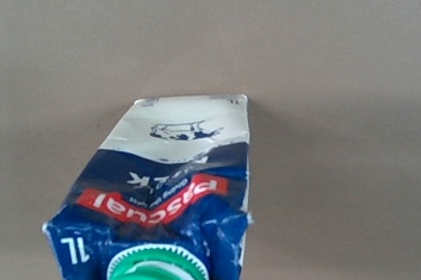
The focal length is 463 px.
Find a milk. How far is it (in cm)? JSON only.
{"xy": [160, 265], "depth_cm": 12.9}
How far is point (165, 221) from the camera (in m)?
0.146
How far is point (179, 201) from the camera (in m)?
0.154
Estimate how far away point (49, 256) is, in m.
0.349
